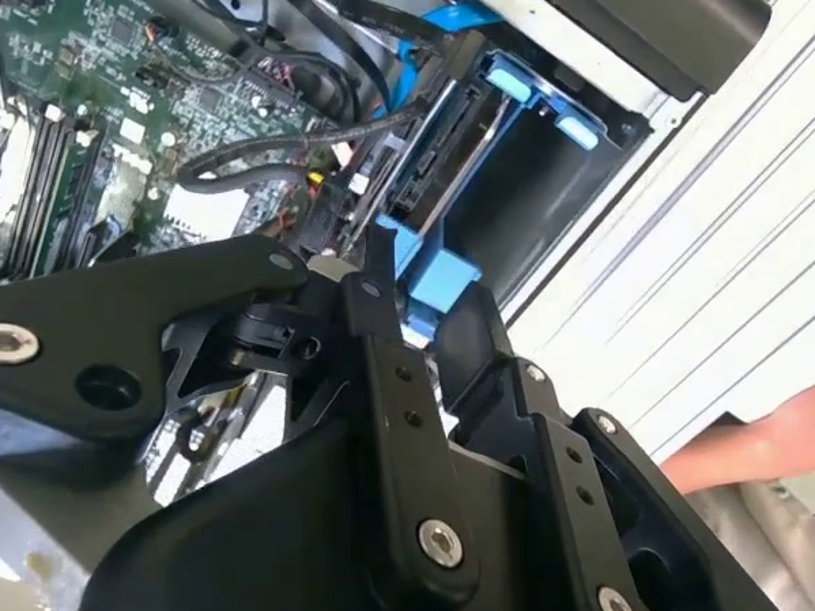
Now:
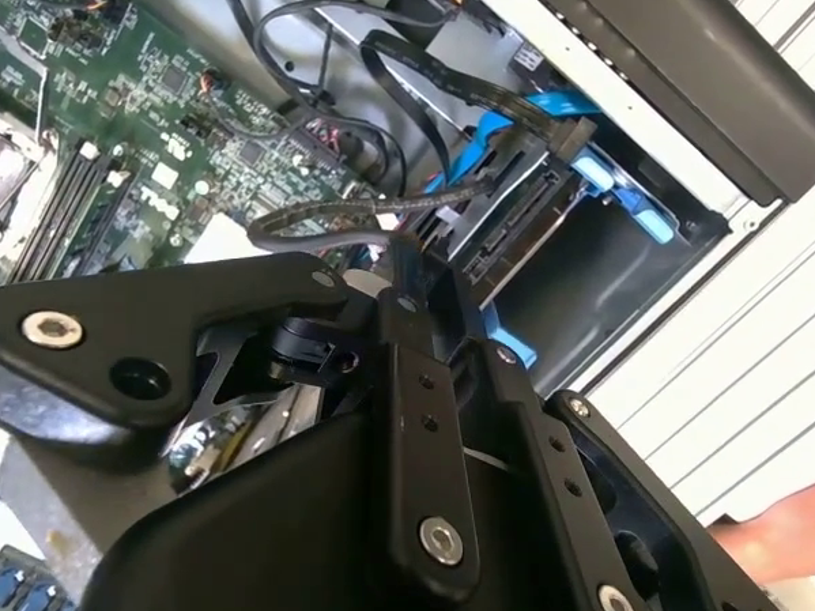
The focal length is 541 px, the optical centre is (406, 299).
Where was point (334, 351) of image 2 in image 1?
moved
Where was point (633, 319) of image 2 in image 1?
[567, 229]
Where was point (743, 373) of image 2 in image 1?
[730, 276]
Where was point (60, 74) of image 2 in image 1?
[13, 37]
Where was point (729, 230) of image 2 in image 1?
[651, 129]
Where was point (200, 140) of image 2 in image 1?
[159, 91]
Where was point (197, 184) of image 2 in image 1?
[164, 136]
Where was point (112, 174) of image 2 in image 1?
[79, 135]
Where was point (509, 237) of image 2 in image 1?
[440, 158]
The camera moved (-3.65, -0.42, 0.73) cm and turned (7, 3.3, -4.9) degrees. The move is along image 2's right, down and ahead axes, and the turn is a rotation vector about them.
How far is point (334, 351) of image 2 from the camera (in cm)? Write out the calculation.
In image 1: it moved, so can't triangulate
Depth ≈ 11.2 cm
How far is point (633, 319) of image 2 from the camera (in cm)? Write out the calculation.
In image 1: (567, 229)
Lens distortion: small
With the camera's turn undone = (567, 229) rotated by (-7, -3.3, 4.9) degrees = (535, 308)
Parallax in x = 535 - 633 = -98 px
Pixels from centre = 535 - 406 = 129 px
Depth = (focal length * move right - pixels from centre * move ahead) / parallax = (541 * (-3.65) - 129 * 0.73) / (-98) = (-1974.65 - 94.17) / (-98) = -2068.82 / (-98) = 21.1 cm
